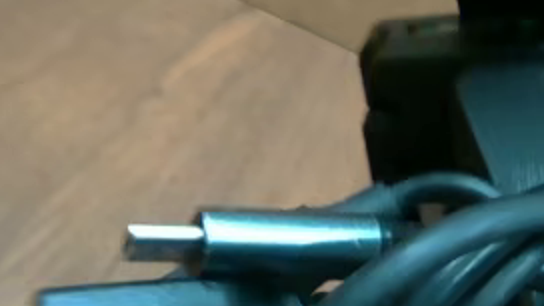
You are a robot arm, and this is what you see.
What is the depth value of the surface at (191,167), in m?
Approximately 0.629 m.

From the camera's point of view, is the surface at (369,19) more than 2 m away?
No.

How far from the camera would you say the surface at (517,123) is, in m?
Approximately 0.123 m.

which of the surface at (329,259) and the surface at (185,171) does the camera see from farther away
The surface at (185,171).

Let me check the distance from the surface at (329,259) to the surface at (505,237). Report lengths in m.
Approximately 0.023 m.

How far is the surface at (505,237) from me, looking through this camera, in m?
Approximately 0.080 m.

